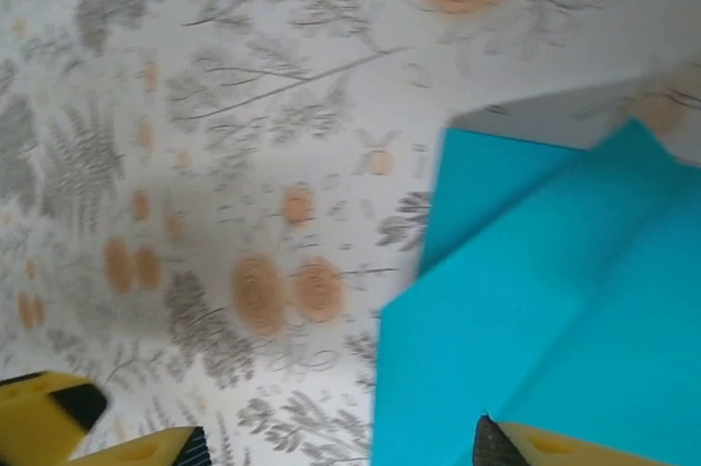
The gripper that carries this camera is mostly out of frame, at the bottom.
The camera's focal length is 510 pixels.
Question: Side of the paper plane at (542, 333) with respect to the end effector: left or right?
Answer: Right

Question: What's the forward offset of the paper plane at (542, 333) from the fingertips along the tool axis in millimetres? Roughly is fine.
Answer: 64 millimeters

